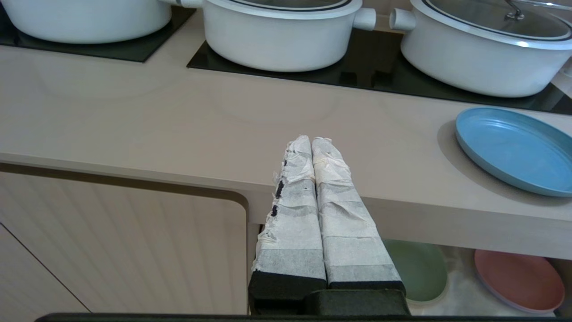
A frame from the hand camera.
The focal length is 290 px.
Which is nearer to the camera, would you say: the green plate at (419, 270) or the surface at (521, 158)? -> The surface at (521, 158) is closer.
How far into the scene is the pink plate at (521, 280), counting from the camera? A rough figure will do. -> About 70 cm.
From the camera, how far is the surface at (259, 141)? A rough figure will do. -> It's 38 cm away.
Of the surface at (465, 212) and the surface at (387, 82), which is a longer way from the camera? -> I'd go with the surface at (387, 82).
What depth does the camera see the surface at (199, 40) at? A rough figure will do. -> Roughly 60 cm from the viewpoint.
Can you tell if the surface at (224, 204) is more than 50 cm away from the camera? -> no
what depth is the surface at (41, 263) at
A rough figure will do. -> Around 51 cm.
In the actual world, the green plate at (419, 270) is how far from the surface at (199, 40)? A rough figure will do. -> I'd say 74 cm.
